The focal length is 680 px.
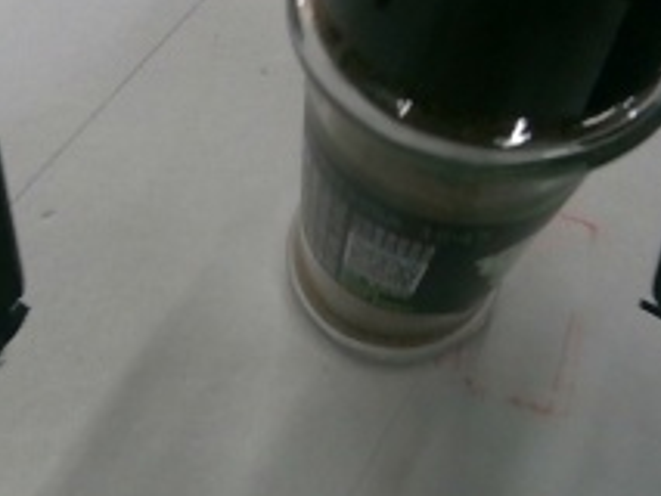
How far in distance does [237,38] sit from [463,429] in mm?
103

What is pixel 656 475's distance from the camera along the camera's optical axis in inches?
5.02

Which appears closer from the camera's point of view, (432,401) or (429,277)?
(429,277)

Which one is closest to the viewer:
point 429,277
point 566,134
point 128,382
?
point 566,134

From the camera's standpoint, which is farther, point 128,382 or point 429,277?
point 128,382

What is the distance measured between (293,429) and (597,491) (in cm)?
5.7

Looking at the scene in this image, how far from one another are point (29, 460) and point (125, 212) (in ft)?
0.172

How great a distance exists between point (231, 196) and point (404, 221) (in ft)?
0.233

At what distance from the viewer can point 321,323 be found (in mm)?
132

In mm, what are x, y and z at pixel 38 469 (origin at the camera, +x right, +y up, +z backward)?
(-53, -41, -121)

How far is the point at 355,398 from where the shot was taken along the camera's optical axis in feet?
0.425

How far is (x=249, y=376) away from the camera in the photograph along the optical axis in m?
0.130

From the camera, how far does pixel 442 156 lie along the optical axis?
6.8 cm

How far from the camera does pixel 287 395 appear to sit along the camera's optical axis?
12.9 cm

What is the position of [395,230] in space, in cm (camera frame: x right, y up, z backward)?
(0.8, 0.2, -8.4)

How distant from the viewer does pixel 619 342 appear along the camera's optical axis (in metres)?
0.137

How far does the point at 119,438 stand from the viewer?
0.407ft
